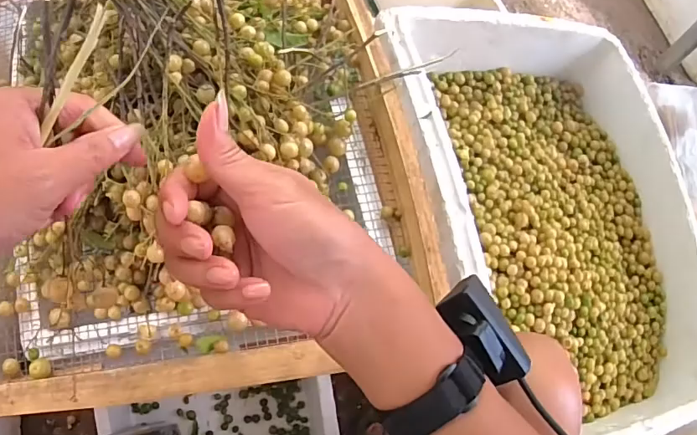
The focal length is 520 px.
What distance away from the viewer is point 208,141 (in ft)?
0.82

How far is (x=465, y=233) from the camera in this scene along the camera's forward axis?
1.814 ft

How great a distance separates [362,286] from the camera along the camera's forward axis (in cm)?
26.9

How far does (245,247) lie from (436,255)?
0.24 meters

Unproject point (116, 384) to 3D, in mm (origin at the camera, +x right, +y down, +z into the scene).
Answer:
(-191, 139, 380)

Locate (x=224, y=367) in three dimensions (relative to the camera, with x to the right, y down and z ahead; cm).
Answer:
(-10.1, 12.4, 40.3)

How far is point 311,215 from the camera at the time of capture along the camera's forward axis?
257 mm

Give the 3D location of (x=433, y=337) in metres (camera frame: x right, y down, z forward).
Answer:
(0.049, 0.064, 0.280)

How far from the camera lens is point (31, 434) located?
61.0cm

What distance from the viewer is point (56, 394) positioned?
0.36 meters

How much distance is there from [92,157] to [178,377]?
0.23 meters

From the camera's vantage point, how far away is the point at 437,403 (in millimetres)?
264

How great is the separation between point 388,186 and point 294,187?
280mm

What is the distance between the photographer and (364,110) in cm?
55.8

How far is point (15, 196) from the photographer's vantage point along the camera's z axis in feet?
0.62
